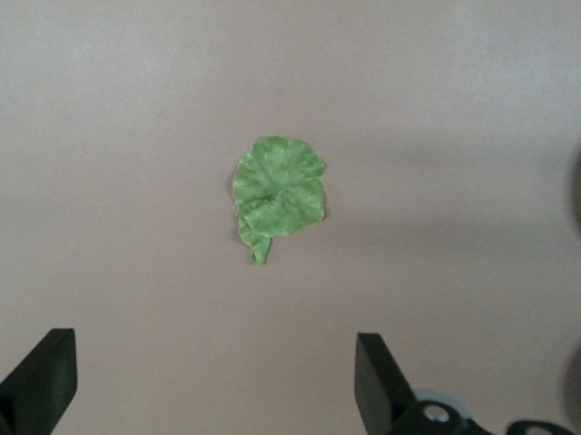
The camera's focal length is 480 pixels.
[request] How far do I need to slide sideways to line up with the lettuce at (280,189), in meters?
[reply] My estimate is 0.047 m to the right.
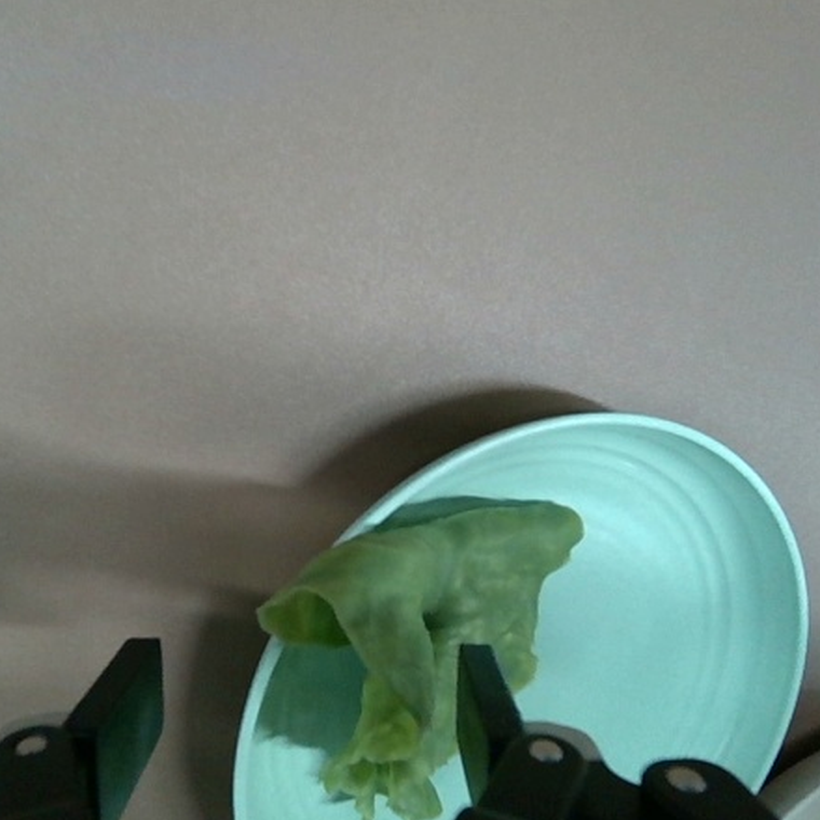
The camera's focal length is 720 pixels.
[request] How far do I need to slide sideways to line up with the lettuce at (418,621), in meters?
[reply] My estimate is 0.025 m to the right.
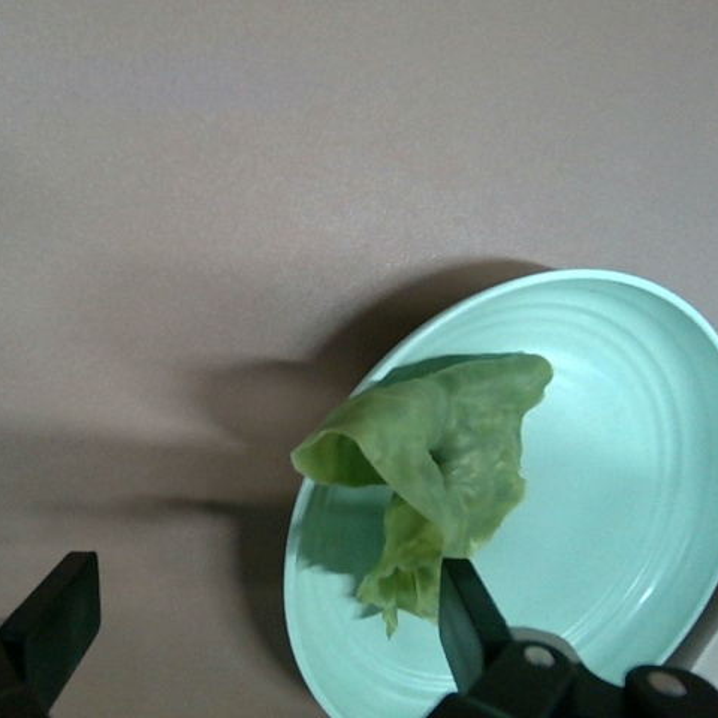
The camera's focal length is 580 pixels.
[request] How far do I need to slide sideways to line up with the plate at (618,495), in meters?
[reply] My estimate is 0.140 m to the right.
